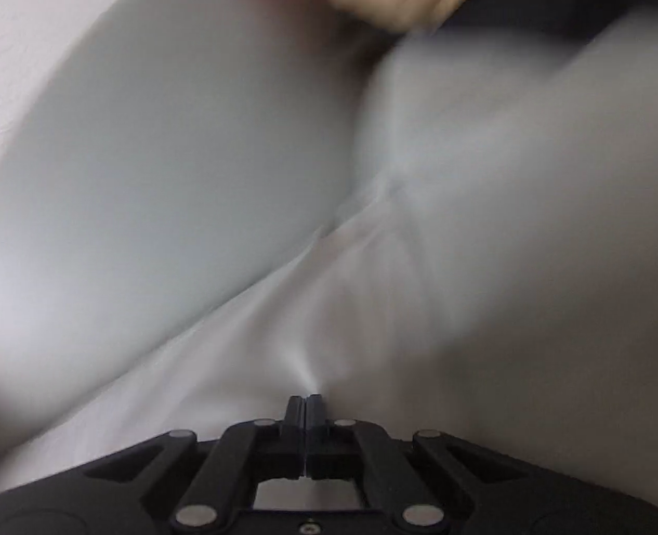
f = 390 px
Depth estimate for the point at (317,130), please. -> About 22.7 cm from the camera.
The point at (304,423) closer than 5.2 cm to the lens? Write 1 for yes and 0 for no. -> 0
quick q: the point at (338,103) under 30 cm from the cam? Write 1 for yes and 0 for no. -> 1
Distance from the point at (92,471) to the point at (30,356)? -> The distance is about 39.4 cm.
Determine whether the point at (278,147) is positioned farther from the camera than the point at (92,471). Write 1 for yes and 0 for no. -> 1
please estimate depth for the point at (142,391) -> The depth is 25.2 cm.
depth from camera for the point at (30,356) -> Approximately 32.8 cm.
